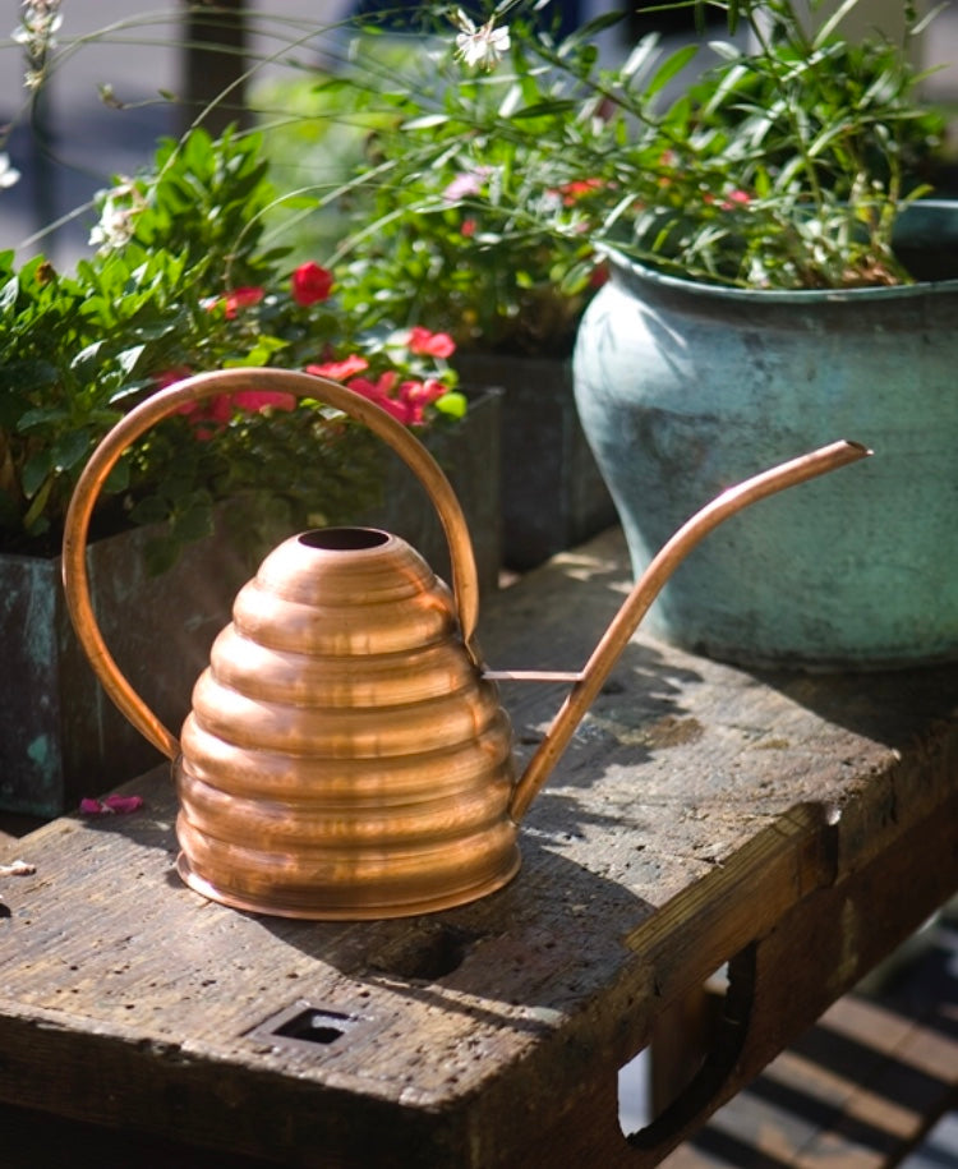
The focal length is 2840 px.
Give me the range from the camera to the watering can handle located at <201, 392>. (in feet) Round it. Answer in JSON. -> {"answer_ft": 4}
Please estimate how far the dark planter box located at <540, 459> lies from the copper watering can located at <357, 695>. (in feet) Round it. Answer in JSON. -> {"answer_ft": 2}
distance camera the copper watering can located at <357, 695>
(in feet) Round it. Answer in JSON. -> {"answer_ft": 5}
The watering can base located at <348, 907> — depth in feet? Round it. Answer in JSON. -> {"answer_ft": 5}
